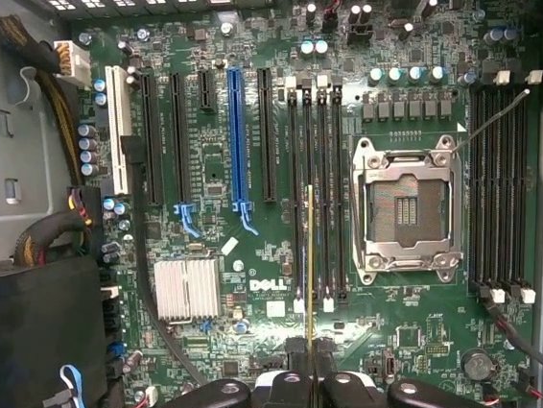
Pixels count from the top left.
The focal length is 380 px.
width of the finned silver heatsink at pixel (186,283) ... 4.6 cm
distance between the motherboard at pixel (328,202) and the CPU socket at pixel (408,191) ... 5.6 cm
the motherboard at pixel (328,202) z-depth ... 26.6 cm
